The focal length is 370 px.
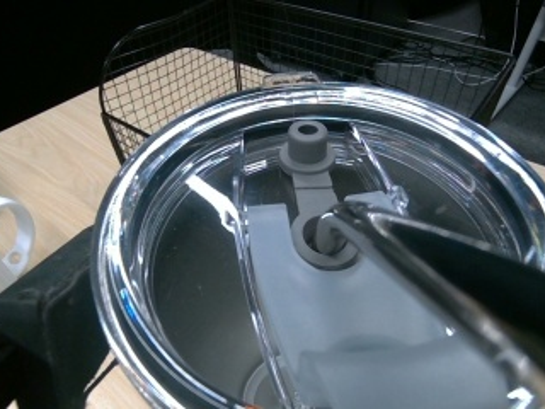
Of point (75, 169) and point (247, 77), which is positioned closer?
point (75, 169)

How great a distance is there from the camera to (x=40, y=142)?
0.520m

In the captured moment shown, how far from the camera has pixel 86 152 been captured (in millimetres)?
496

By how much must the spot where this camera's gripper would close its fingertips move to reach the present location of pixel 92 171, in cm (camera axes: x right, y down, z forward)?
(-23.7, -4.8, 35.7)

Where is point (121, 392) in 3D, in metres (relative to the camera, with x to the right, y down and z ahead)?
(-0.115, 0.144, 0.284)

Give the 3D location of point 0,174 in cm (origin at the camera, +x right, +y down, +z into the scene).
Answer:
(-34.3, -3.8, 47.2)

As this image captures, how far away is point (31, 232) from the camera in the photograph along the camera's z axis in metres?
0.342

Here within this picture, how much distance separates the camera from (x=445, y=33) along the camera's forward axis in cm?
207.2

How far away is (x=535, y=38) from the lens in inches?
60.57

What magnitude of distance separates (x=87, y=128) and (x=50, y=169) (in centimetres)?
9.2

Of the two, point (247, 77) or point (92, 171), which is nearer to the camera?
point (92, 171)

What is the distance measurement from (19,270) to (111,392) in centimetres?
15.8

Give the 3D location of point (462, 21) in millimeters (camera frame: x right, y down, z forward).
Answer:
(1042, -1004, 1992)

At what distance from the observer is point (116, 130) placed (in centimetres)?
39.3

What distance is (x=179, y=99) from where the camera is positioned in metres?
0.584

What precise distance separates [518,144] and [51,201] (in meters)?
1.640

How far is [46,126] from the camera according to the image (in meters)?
0.544

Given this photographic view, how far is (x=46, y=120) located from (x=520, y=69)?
6.166ft

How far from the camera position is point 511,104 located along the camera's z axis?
166.5 centimetres

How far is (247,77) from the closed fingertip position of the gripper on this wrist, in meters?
0.565

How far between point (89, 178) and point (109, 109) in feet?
0.517

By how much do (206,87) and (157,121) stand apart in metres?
0.113
